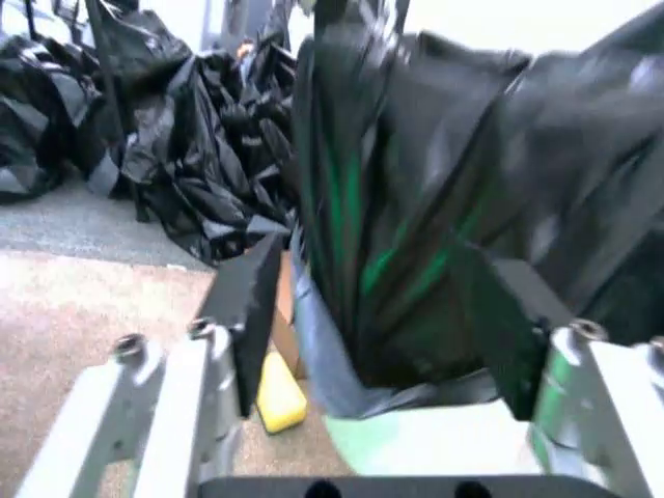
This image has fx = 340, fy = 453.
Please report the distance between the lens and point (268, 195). 852 mm
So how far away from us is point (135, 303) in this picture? 619 mm
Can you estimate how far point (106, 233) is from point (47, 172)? 205 mm
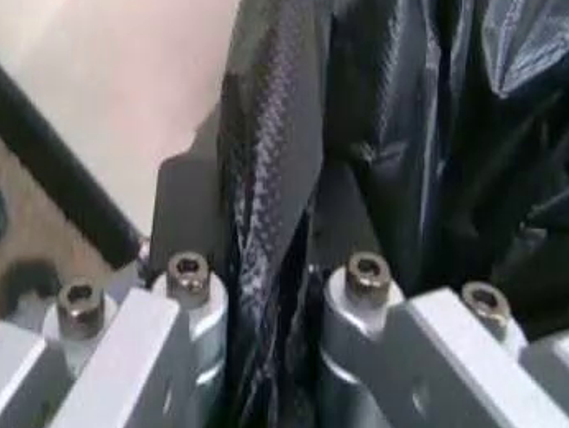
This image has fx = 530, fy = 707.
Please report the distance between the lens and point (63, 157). 444 mm
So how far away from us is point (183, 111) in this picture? 405 mm
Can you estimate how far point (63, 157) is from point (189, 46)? 155 mm
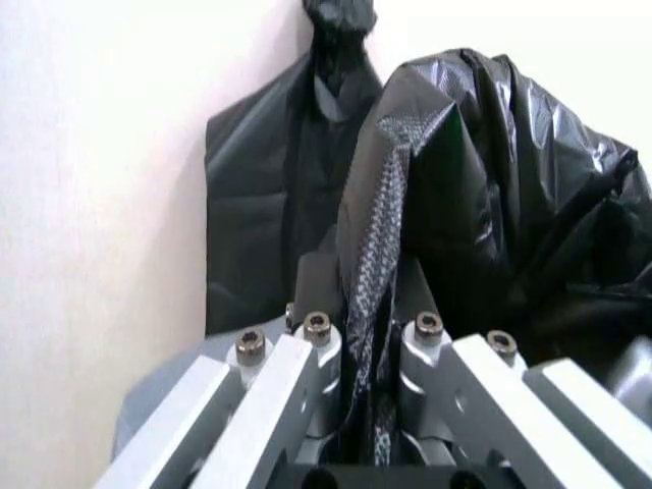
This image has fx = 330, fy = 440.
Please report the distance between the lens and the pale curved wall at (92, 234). 313 mm
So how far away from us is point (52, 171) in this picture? 293 mm
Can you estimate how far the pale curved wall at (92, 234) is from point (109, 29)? 142 mm
